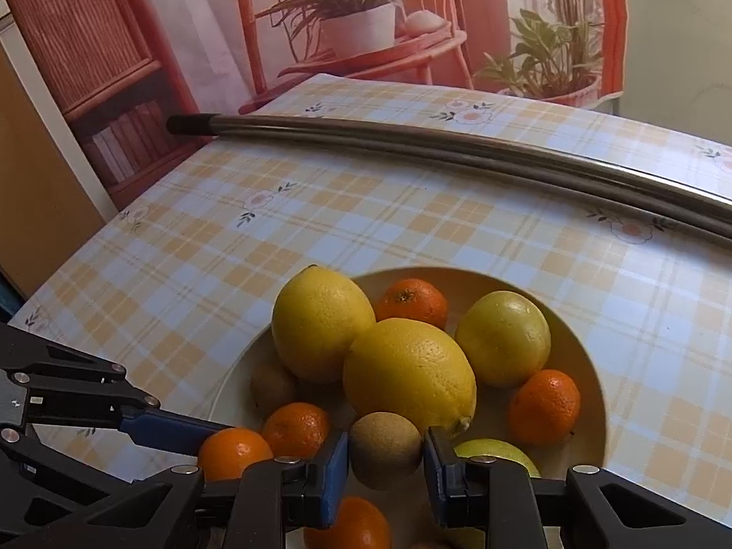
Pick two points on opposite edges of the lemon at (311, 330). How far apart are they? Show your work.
Physical size ≈ 5.5 cm
Opposite edges: (287, 368), (347, 277)
Apparent size = √((347 - 287)² + (368 - 277)²) = 109 px
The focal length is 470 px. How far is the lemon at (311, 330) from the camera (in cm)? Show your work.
Distance from the camera = focal length · physical size / apparent size = 470 · 5.5 / 109 = 23.7 cm
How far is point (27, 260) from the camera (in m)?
0.964
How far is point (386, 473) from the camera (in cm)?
13.6
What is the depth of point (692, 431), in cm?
19.6
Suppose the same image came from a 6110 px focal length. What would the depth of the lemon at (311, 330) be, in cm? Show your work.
Distance from the camera = focal length · physical size / apparent size = 6110 · 5.5 / 109 = 308.3 cm
